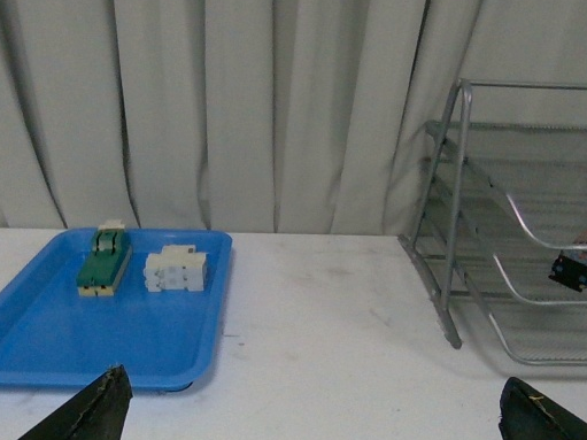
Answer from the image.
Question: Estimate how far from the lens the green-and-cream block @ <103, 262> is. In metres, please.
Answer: around 0.609 m

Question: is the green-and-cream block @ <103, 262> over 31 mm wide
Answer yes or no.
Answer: yes

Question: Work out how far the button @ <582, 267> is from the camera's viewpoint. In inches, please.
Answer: around 18.2 in

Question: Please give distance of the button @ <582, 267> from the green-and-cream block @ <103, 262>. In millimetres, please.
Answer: around 557 mm

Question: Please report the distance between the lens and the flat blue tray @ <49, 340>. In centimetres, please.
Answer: around 51.6 cm

